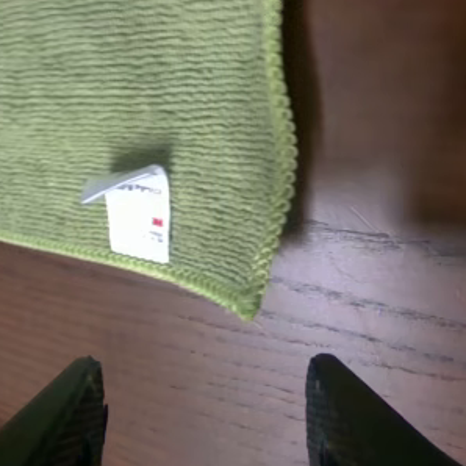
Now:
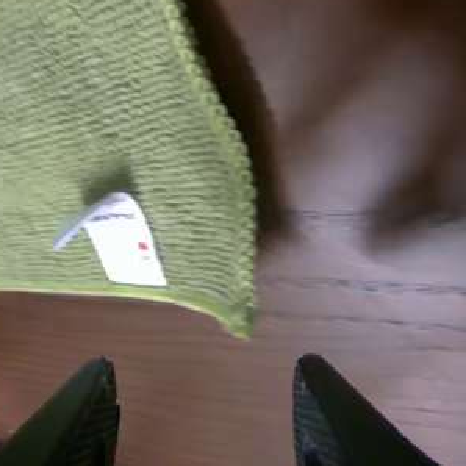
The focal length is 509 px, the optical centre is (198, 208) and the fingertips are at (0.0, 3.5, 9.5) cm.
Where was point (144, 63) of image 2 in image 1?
[223, 56]
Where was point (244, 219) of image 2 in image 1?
[277, 215]
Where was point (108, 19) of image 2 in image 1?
[204, 9]
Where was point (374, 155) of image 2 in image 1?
[399, 186]
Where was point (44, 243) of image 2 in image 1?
[52, 199]
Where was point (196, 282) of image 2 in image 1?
[202, 265]
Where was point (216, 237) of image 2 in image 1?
[239, 227]
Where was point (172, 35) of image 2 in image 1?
[264, 38]
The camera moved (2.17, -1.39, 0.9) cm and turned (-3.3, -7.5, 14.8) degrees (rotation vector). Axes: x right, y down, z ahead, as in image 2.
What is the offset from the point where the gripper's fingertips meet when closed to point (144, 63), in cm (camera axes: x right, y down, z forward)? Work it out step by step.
In image 1: (223, 56)
Lens distortion: small
Corrected for the turn = (223, 56) rotated by (3.3, 7.5, -14.8) degrees = (246, 12)
Parallax in x = 246 − 144 = 102 px
Pixels from centre = 246 − 198 = 48 px
Depth = (focal length × move right − pixels from centre × move ahead) ÷ parallax = (509 × 2.17 − 48 × 0.9) ÷ 102 = (1104.53 − 43.2) ÷ 102 = 1061.33 ÷ 102 = 10.4 cm
Right of the camera = (x − centre x) × depth ÷ focal length = (144 − 198) × 10.4 ÷ 509 = -1.1 cm
Down from the camera = (y − centre y) × depth ÷ focal length = (63 − 208) × 10.4 ÷ 509 = -3.0 cm
From the fingertips = (right, down, depth) − fingertips = (-1.1, -3.0, 10.4) − (0.0, 3.5, 9.5) = (-1.1, -6.5, 0.9) cm
Between the fingers? no
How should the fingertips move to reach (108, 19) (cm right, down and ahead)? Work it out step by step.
In image 1: (204, 9)
Lens distortion: small
Corrected for the turn = (204, 9) rotated by (3.3, 7.5, -14.8) degrees = (215, -30)
Parallax in x = 215 − 108 = 107 px
Pixels from centre = 215 − 198 = 17 px
Depth = (focal length × move right − pixels from centre × move ahead) ÷ parallax = (509 × 2.17 − 17 × 0.9) ÷ 107 = (1104.53 − 15.3) ÷ 107 = 1089.23 ÷ 107 = 10.2 cm
Right of the camera = (x − centre x) × depth ÷ focal length = (108 − 198) × 10.2 ÷ 509 = -1.8 cm
Down from the camera = (y − centre y) × depth ÷ focal length = (19 − 208) × 10.2 ÷ 509 = -3.8 cm
From the fingertips = (right, down, depth) − fingertips = (-1.8, -3.8, 10.2) − (0.0, 3.5, 9.5) = (-1.8, -7.3, 0.7) cm
Between the fingers? no
